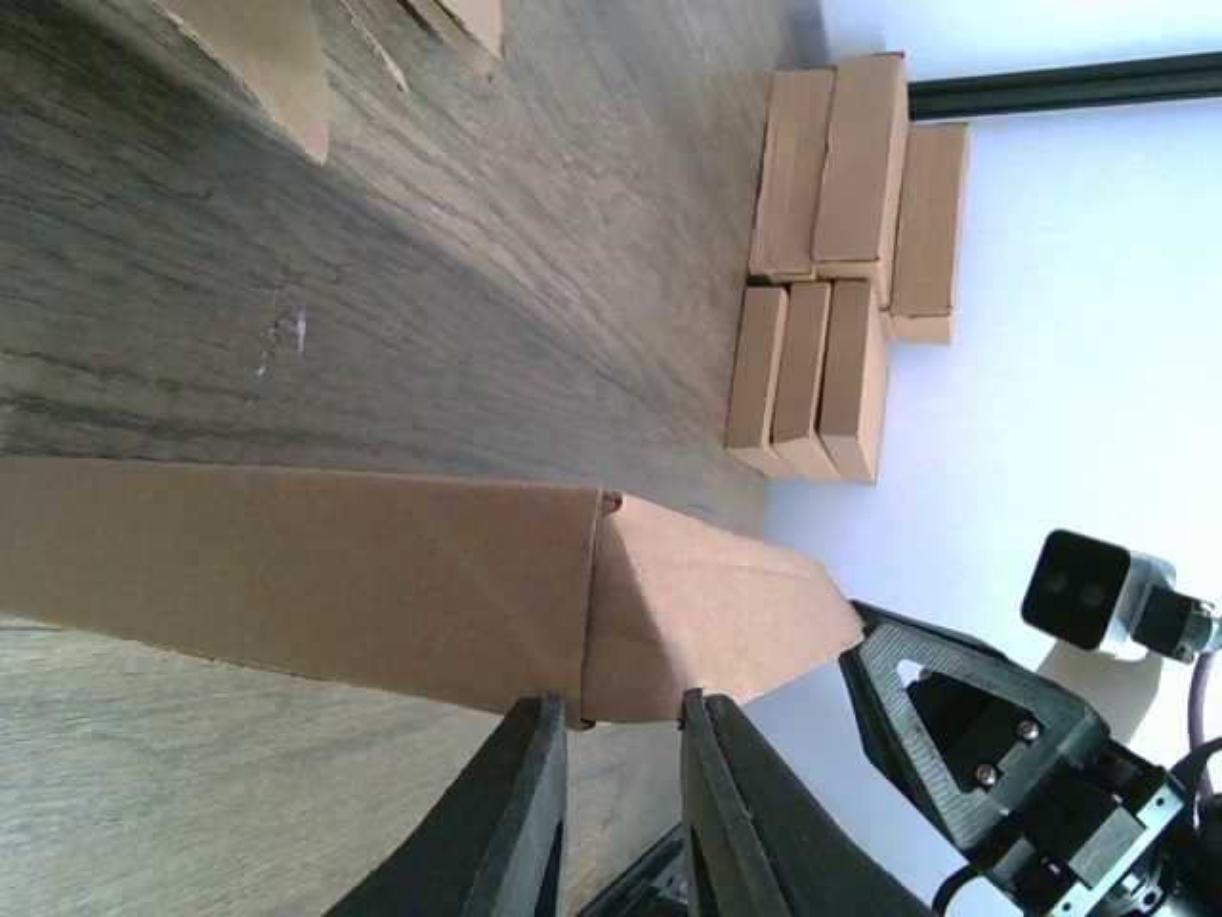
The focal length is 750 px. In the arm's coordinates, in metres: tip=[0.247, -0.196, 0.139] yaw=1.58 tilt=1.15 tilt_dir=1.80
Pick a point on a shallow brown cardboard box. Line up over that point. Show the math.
Shallow brown cardboard box: at (478, 593)
Where the gripper would land: (16, 576)
Offset right in the picture ≈ -0.004 m
Offset up in the picture ≈ 0.018 m (as if seen from straight overhead; perspective puts the point's pixel below the landing spot)
Picture right, in the arm's axes = (cos(yaw), sin(yaw)) = (cos(1.58), sin(1.58)) = (-0.009, 1.000)
Picture up, in the arm's axes = (-sin(yaw), cos(yaw)) = (-1.000, -0.009)
Move = offset right · picture right + offset up · picture up = -0.004 · (-0.009, 1.000) + 0.018 · (-1.000, -0.009) = (-0.018, -0.004) m
Goal = tip + move = (0.247, -0.196) + (-0.018, -0.004) = (0.229, -0.200) m
Distance to move = √((-0.018)² + (-0.004)²) = 0.018 m
Already lined up (within 0.02 m)? 0.018 < 0.02, so yes
